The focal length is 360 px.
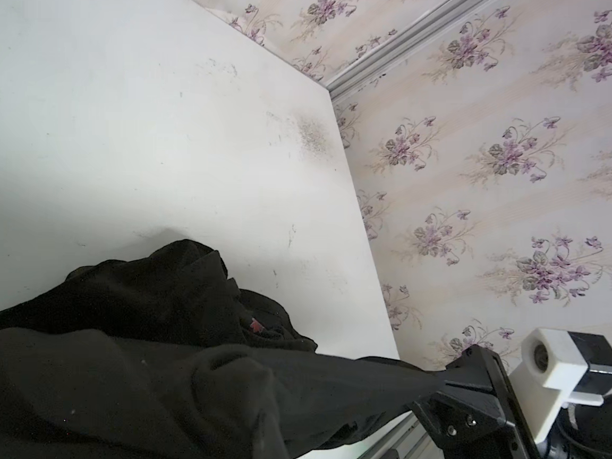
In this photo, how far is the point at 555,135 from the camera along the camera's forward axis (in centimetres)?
74.3

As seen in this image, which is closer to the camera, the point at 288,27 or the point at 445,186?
the point at 288,27

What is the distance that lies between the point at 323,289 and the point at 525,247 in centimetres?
41.5

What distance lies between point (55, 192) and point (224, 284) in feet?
0.597

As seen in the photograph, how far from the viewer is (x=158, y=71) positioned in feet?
1.481

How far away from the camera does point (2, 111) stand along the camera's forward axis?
28.1 cm

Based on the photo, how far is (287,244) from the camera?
0.578 meters

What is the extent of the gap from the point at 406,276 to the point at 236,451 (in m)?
0.836

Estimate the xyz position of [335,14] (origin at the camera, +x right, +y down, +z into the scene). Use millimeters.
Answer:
(54, -417, 760)

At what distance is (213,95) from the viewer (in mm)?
534

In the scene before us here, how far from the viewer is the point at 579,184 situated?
2.372 feet

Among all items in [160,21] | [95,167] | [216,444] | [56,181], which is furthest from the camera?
[160,21]

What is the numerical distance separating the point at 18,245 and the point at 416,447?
729 mm

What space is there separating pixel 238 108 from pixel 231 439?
556 millimetres

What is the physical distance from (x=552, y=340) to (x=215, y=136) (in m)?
0.430

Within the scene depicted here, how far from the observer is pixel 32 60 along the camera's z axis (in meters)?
0.317

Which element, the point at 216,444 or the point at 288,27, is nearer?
the point at 216,444

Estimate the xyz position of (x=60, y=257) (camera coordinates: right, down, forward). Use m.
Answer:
(-0.219, 0.023, 0.288)

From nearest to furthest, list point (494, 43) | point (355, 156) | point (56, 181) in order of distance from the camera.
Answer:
point (56, 181)
point (494, 43)
point (355, 156)

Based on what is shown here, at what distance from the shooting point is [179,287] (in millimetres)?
340

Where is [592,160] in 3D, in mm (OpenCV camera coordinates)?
(493, -113, 715)

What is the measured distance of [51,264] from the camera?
0.924 ft

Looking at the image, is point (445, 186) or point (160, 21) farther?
point (445, 186)
